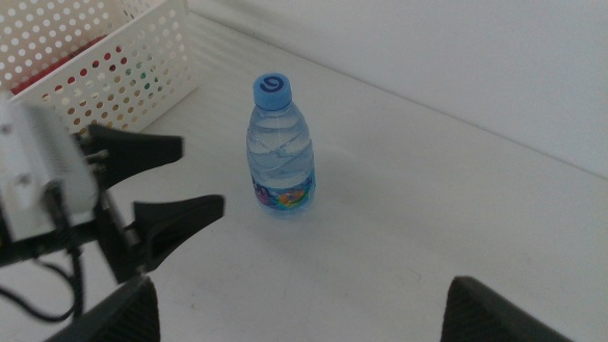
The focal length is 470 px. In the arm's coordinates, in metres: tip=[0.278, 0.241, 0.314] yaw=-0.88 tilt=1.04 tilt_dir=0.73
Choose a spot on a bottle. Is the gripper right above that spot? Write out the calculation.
Bottle: pixel (281, 151)
Where the gripper would land: below the image
Gap right in the image ≈ -0.017 m
Gap up in the image ≈ 0.237 m
Image right, in the arm's axes = (cos(yaw), sin(yaw)) = (cos(-0.88), sin(-0.88)) = (0.637, -0.771)
Image up, in the arm's axes = (-sin(yaw), cos(yaw)) = (0.771, 0.637)
Move = gap right * image right + gap up * image up = -0.017 * (0.637, -0.771) + 0.237 * (0.771, 0.637) = (0.172, 0.164) m
Goal = tip + move = (0.278, 0.241) + (0.172, 0.164) = (0.450, 0.405) m
Distance to move = sqrt(0.172^2 + 0.164^2) = 0.238 m
Lined up (within 0.02 m)? 0.238 >= 0.02, so no
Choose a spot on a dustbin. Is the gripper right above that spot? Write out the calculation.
Dustbin: pixel (100, 73)
Where the gripper would land: below the image
Gap right in the image ≈ -0.205 m
Gap up in the image ≈ 0.354 m
Image right, in the arm's axes = (cos(yaw), sin(yaw)) = (cos(-0.88), sin(-0.88)) = (0.637, -0.771)
Image up, in the arm's axes = (-sin(yaw), cos(yaw)) = (0.771, 0.637)
Move = gap right * image right + gap up * image up = -0.205 * (0.637, -0.771) + 0.354 * (0.771, 0.637) = (0.142, 0.384) m
Goal = tip + move = (0.278, 0.241) + (0.142, 0.384) = (0.420, 0.625) m
Distance to move = sqrt(0.142^2 + 0.384^2) = 0.409 m
Lined up (within 0.02 m)? 0.409 >= 0.02, so no
